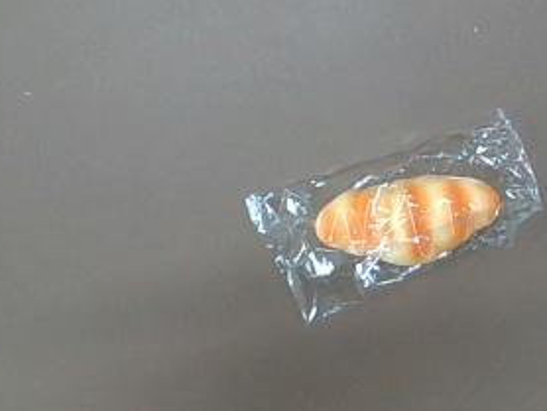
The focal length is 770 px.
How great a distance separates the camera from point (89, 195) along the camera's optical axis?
1.931 feet

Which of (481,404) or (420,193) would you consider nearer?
(420,193)

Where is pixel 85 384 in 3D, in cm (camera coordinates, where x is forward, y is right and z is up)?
(61.3, -15.0, -14.3)

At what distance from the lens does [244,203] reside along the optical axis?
58.2 cm

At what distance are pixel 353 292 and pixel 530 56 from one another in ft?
0.720

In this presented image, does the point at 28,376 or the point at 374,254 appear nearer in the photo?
the point at 374,254

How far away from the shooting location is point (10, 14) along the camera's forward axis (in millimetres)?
572

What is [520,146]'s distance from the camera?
1.842 ft

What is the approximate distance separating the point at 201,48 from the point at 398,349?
27.5 centimetres

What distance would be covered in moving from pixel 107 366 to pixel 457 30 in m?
0.374

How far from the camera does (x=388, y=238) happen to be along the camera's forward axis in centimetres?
56.1

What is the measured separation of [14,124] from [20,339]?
0.557 feet

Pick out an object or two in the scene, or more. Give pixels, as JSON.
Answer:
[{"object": "clear wrapper", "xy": [402, 217]}]

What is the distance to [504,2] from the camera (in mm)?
548

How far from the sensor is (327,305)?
0.591 meters

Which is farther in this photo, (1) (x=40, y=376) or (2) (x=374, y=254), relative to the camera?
(1) (x=40, y=376)

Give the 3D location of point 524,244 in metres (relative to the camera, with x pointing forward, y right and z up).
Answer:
(0.573, 0.190, -0.030)

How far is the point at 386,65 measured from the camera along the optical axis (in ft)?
1.836
